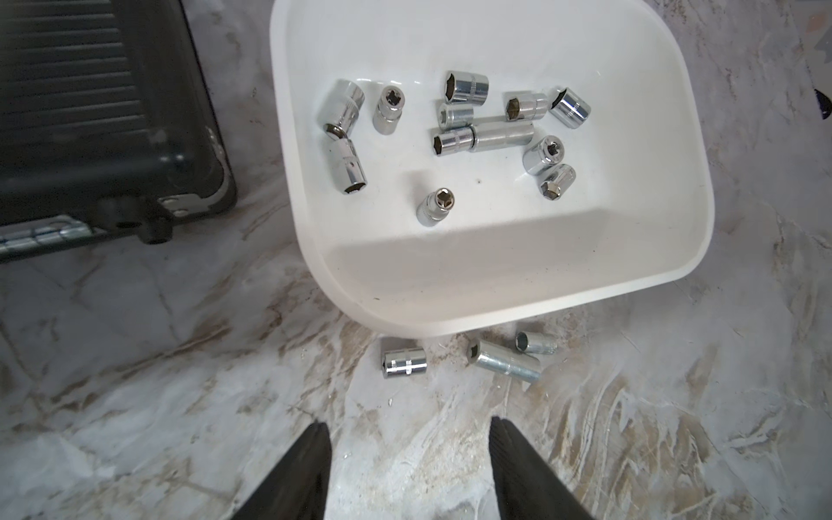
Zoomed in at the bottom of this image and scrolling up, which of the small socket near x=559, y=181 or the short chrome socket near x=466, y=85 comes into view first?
The small socket
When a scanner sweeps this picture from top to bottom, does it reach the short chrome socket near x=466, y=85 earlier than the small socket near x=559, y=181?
Yes
